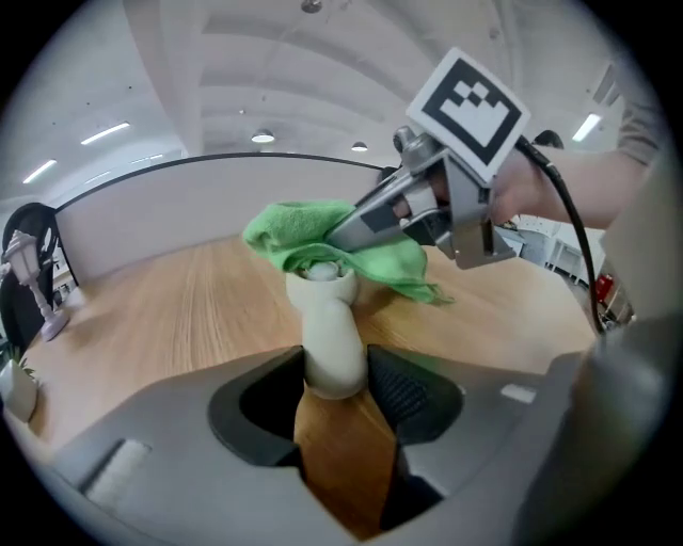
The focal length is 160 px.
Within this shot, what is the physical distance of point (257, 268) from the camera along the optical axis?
0.256 m

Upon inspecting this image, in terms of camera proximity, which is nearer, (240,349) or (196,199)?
(240,349)

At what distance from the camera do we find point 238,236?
1.459 ft

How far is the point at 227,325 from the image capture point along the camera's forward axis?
0.142m

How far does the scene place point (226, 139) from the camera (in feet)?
13.606

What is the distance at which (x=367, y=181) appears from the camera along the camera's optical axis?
722 mm

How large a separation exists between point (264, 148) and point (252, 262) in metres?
7.387

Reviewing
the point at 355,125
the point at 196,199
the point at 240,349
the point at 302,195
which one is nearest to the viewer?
the point at 240,349

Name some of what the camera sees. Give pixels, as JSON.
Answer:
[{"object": "fan", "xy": [327, 331]}]

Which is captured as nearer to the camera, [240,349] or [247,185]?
[240,349]

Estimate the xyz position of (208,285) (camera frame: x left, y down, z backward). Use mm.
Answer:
(193, 22, -203)

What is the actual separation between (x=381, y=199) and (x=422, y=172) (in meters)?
0.033

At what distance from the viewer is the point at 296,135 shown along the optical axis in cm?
497.5

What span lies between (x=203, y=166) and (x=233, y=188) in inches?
4.39

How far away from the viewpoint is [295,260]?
15.4 cm

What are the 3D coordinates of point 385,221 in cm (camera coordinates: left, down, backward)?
(-3.5, -3.6, -11.1)

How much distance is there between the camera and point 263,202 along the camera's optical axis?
48.4cm

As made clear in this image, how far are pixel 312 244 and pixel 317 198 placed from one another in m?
0.527
